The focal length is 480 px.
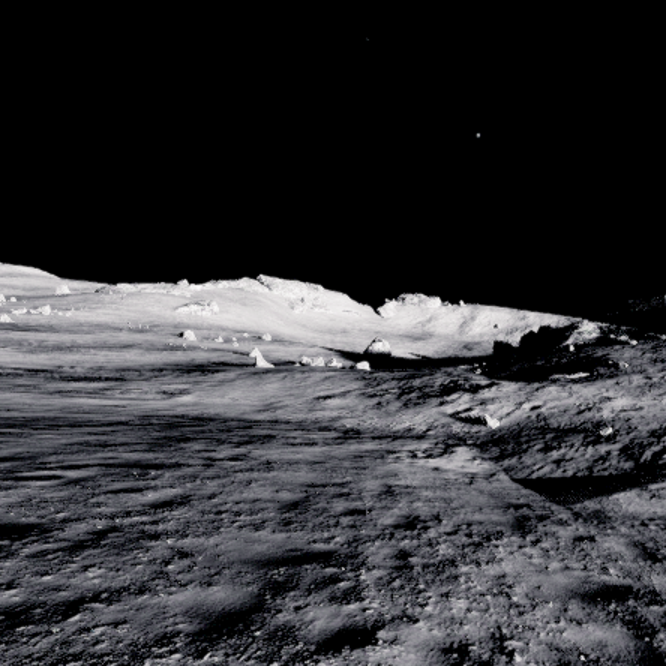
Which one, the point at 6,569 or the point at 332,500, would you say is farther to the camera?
the point at 332,500

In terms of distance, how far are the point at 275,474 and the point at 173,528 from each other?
3936 mm

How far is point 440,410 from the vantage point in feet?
76.6

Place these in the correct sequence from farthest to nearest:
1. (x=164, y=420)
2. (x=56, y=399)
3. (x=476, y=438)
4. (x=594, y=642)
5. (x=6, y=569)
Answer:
1. (x=56, y=399)
2. (x=476, y=438)
3. (x=164, y=420)
4. (x=6, y=569)
5. (x=594, y=642)

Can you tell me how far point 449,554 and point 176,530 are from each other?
3.97 metres

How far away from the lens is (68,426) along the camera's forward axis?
15.2 metres

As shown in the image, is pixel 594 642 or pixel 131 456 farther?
pixel 131 456

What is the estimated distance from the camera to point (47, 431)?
46.4 feet

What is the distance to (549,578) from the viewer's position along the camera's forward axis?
6.02 m

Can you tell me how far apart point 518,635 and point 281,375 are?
29.5 meters

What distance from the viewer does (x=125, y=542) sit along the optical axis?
6.31 m

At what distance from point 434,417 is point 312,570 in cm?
1732

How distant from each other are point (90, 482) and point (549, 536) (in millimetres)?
8396

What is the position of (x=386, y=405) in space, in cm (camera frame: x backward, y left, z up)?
(-2486, -286, -397)

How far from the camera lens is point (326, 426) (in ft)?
66.4

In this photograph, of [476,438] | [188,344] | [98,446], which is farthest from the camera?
[188,344]

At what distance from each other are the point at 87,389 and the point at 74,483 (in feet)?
65.2

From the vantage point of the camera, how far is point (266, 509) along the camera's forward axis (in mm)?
8173

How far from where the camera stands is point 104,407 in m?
20.9

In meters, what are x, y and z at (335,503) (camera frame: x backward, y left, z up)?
(-8.83, -0.06, -3.27)

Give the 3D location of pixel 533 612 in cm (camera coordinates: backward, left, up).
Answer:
(-498, -227, -318)

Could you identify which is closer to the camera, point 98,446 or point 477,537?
point 477,537

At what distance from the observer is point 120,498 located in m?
8.15
